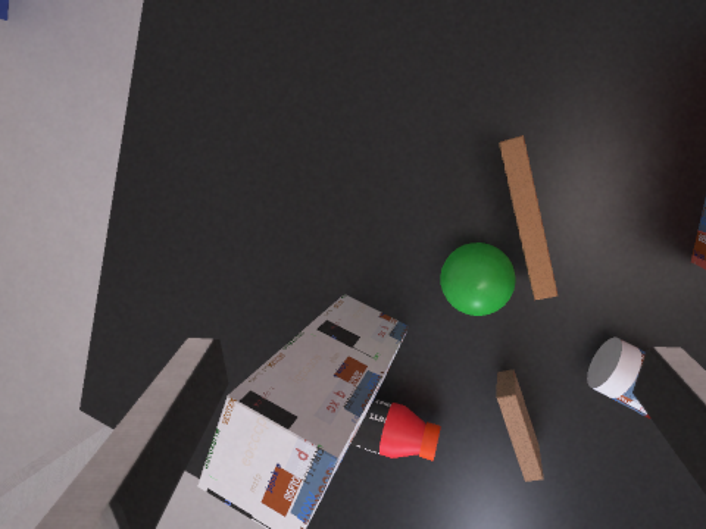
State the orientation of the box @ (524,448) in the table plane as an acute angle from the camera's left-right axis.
69 deg

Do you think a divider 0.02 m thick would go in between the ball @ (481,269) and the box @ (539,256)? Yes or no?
no

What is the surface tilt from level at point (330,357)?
90 deg

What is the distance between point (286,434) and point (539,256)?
0.19 m

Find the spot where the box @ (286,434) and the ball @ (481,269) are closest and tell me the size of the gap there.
0.05 m

